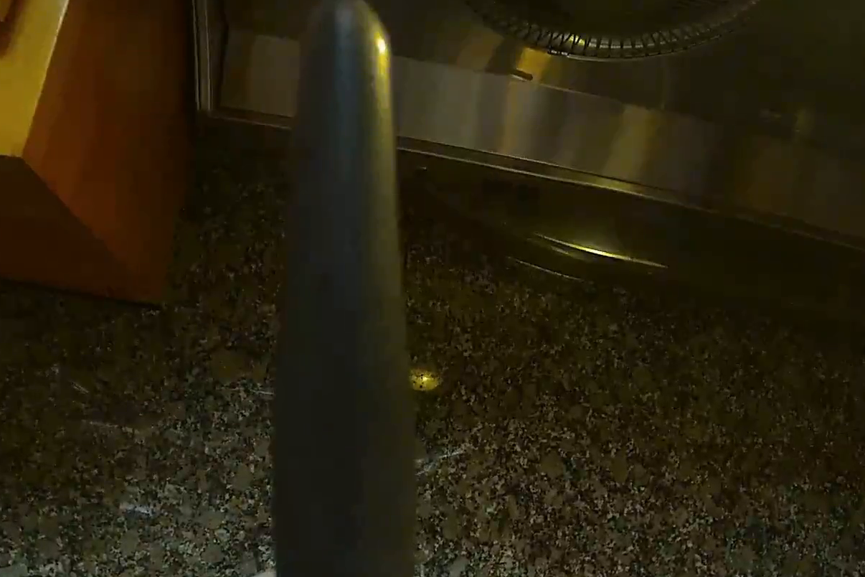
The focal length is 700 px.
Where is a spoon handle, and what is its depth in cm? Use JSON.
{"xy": [341, 315], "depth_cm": 9.8}
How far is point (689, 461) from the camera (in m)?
0.565
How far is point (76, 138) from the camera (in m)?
0.343
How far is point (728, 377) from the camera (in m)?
0.574
